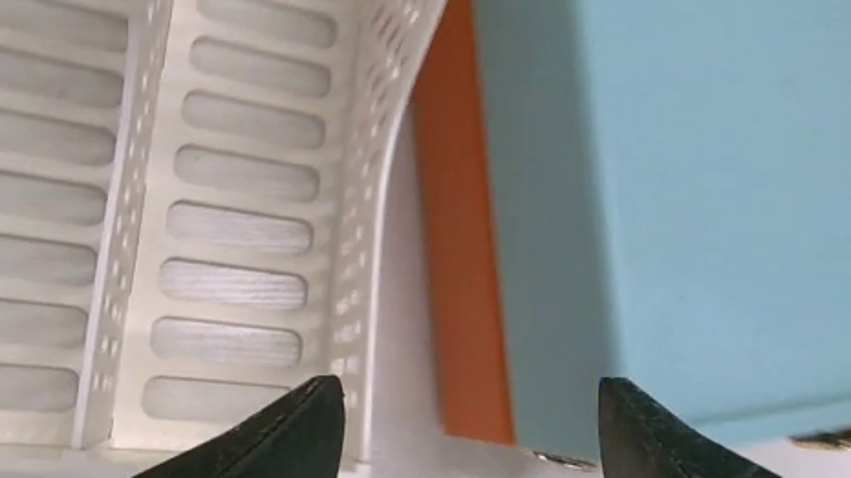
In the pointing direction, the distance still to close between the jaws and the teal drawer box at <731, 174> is 8.7 cm.
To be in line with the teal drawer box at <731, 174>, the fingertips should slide 7.8 cm right.
